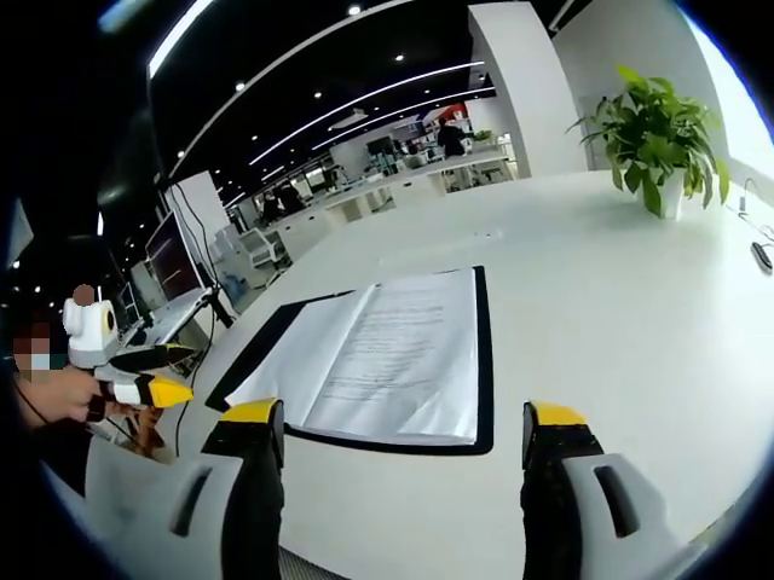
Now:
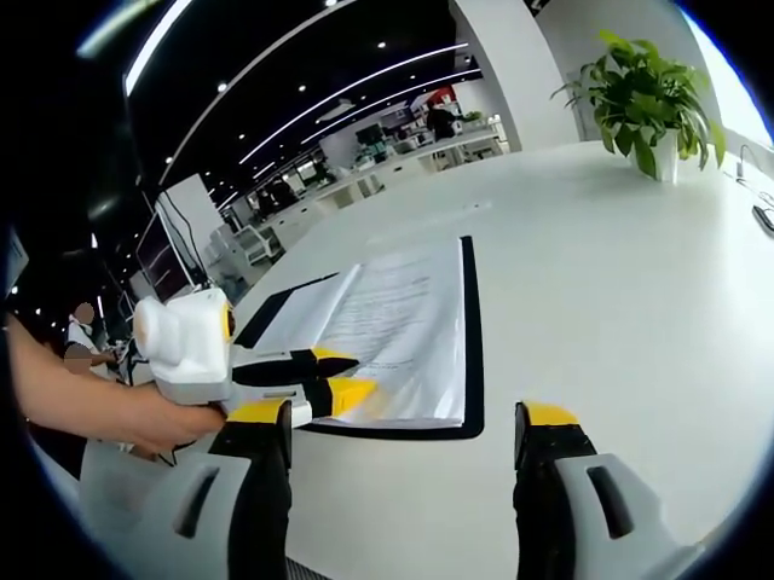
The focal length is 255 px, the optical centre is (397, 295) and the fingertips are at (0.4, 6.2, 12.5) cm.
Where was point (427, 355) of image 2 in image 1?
[444, 379]
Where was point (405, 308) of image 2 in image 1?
[420, 333]
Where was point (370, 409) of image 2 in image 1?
[389, 425]
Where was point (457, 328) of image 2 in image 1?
[472, 356]
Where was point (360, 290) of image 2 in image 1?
[376, 310]
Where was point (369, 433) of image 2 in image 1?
[389, 448]
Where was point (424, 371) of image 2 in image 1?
[442, 394]
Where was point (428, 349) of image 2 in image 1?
[444, 372]
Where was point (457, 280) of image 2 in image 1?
[471, 310]
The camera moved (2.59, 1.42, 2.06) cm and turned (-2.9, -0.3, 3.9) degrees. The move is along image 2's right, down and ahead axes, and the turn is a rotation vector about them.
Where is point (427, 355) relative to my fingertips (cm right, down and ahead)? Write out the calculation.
In image 1: (444, 379)
Lens distortion: too large to triangulate
Estimated depth ≈ 21.8 cm
Right of the camera ≈ 2.7 cm
Down from the camera ≈ 5.3 cm
From the fingertips = (right, down, depth) - fingertips = (2.7, 5.3, 21.8) - (0.4, 6.2, 12.5) = (2.3, -0.9, 9.3) cm
Would closing now pinch that exact spot? no
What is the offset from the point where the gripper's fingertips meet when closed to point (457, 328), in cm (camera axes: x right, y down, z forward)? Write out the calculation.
In image 1: (472, 356)
Lens distortion: too large to triangulate
Estimated depth ≈ 23.3 cm
Right of the camera ≈ 5.7 cm
Down from the camera ≈ 3.1 cm
From the fingertips = (right, down, depth) - fingertips = (5.7, 3.1, 23.3) - (0.4, 6.2, 12.5) = (5.3, -3.1, 10.8) cm
Would closing now pinch that exact spot? no
